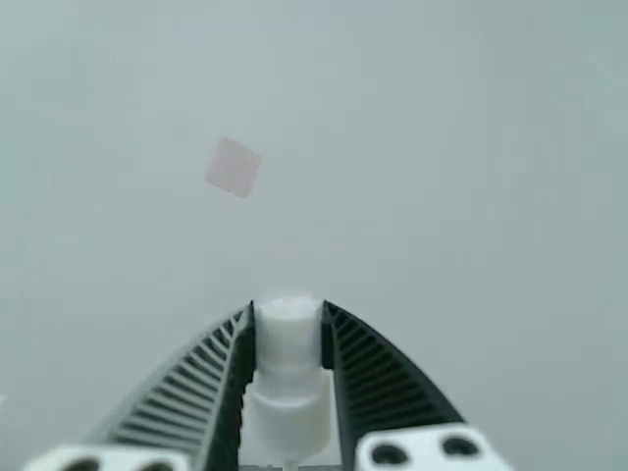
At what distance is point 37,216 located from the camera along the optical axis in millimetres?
453

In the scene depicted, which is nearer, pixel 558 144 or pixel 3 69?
pixel 3 69

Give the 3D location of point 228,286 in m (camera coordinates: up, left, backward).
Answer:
(-0.053, 0.094, -0.489)

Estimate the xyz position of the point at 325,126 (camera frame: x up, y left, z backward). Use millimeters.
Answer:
(119, -13, -469)

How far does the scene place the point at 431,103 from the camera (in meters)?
0.471

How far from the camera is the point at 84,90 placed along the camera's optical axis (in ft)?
1.457

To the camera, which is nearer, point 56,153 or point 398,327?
point 56,153

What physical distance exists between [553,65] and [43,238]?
56.4 centimetres

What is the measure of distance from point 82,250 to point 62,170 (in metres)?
0.085

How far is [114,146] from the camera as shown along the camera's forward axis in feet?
1.497

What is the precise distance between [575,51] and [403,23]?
7.31 inches

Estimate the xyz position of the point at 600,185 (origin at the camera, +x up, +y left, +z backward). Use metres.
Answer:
(0.059, -0.324, -0.501)

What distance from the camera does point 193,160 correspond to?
464 millimetres

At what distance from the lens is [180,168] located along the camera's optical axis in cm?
46.4

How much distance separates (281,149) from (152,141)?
13.2cm

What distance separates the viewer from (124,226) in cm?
47.0

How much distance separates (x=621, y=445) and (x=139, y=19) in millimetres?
759

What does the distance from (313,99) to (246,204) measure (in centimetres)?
13.1

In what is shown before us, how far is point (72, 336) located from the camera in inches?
18.90

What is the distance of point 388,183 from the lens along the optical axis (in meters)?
0.483

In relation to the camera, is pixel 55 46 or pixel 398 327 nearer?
pixel 55 46
